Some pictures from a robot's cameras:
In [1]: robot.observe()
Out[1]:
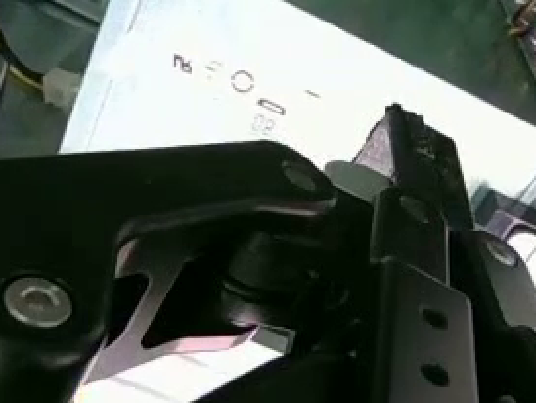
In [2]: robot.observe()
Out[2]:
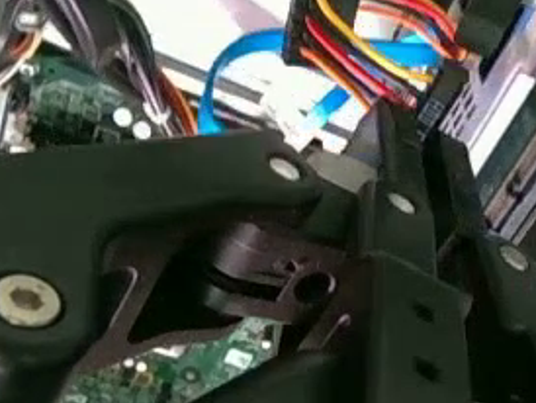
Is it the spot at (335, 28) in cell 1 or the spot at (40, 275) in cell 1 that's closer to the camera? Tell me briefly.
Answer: The spot at (40, 275) in cell 1 is closer.
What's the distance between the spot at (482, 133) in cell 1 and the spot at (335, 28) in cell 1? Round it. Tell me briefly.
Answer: 5 cm or so.
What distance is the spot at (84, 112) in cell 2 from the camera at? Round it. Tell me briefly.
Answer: 35 cm.
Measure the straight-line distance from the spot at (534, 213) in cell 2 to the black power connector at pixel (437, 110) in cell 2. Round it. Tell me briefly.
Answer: It comes to 5 cm.
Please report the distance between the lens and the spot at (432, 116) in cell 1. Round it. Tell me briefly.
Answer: 22 cm.
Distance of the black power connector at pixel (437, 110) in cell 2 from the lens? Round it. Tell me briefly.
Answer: The camera is 16 cm from the black power connector at pixel (437, 110) in cell 2.
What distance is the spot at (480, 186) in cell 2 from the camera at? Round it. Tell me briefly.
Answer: Depth: 20 cm.
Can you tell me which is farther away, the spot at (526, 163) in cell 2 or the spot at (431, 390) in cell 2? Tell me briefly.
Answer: The spot at (526, 163) in cell 2 is the farther one.
